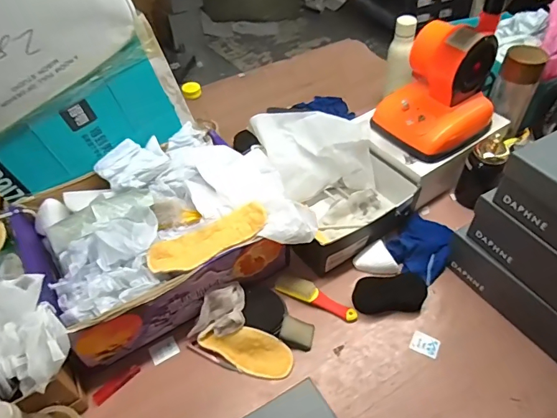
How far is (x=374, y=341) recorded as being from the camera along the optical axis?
0.724m

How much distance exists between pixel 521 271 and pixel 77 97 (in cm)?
78.0

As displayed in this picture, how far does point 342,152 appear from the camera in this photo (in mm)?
894

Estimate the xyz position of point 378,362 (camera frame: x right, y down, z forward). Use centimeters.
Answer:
(16.5, 25.3, 69.6)

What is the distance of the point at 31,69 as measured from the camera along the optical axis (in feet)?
2.122

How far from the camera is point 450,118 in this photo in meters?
0.880

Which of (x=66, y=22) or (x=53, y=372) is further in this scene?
(x=66, y=22)

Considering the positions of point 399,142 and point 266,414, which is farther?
point 399,142

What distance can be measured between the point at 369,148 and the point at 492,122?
11.11 inches

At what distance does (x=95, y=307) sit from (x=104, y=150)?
32.3 cm

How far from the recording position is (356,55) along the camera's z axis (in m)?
1.323

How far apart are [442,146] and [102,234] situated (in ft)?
2.215

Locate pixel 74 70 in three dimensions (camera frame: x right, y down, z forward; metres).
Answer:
(-0.322, -0.218, 0.692)

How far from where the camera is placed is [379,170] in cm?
93.9

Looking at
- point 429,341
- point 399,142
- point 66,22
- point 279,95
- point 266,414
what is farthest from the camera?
point 279,95

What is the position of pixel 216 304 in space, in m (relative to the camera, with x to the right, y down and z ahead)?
(-0.104, 0.162, 0.722)

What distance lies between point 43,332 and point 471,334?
0.668 meters

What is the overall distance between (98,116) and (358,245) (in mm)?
528

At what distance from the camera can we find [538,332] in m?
0.696

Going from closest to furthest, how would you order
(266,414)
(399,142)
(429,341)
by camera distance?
(266,414) < (429,341) < (399,142)

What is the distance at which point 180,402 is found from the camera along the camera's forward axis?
26.32 inches

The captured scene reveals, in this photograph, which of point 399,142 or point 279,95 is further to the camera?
point 279,95

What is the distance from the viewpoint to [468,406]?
643 millimetres
